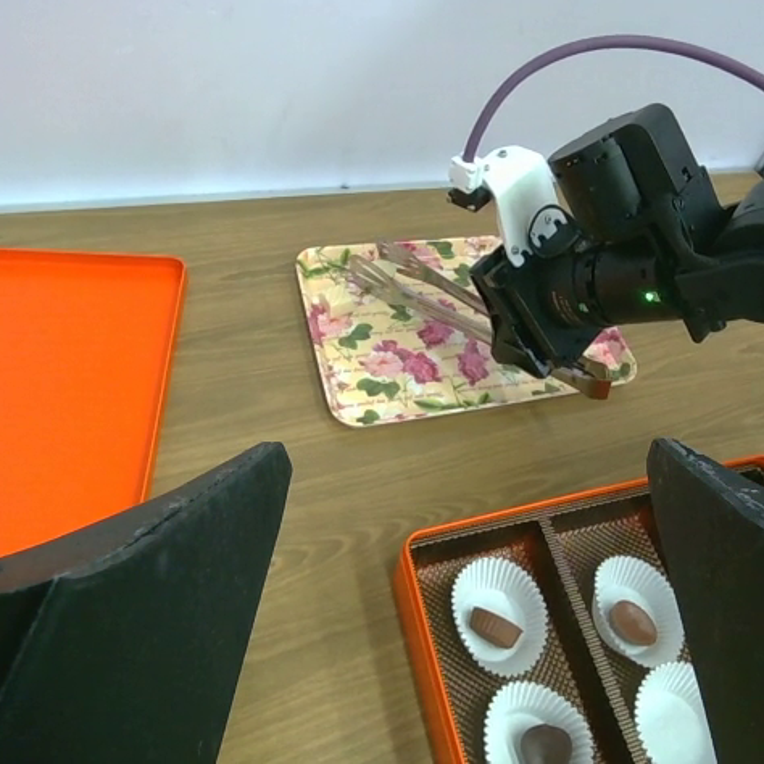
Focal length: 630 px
Before I do anything, I need to know how wide the white pleated paper cup near (469, 589) is.
Answer: 2.5 inches.
